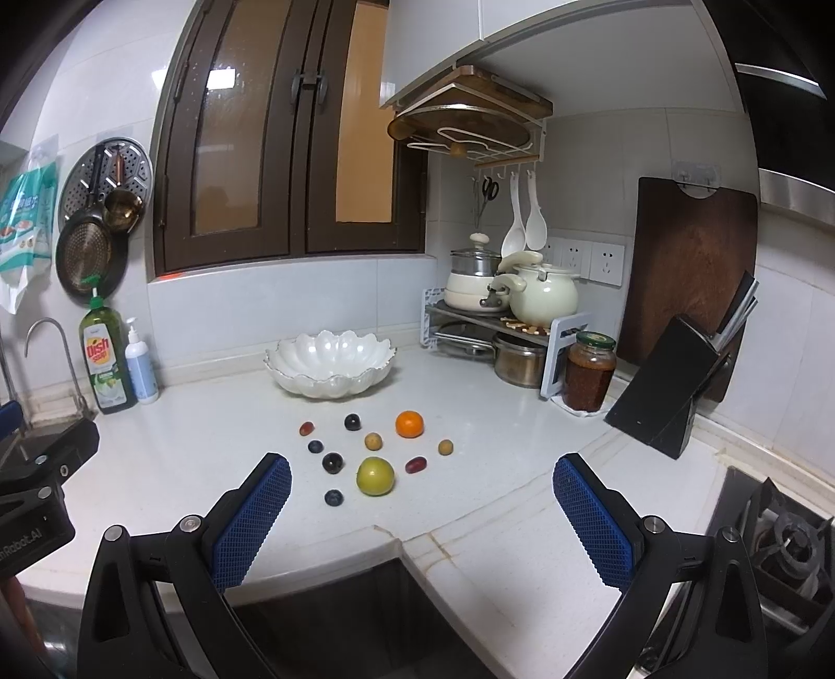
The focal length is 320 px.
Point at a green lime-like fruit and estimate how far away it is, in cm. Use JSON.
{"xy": [375, 475], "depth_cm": 35.9}
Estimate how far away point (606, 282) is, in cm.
61.9
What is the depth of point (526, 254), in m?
0.61
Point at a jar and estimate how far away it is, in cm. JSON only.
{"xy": [589, 369], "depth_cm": 54.0}
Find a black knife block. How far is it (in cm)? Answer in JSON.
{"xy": [656, 409], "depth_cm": 43.8}
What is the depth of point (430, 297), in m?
0.84
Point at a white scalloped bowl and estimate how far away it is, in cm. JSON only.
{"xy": [323, 366], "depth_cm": 73.4}
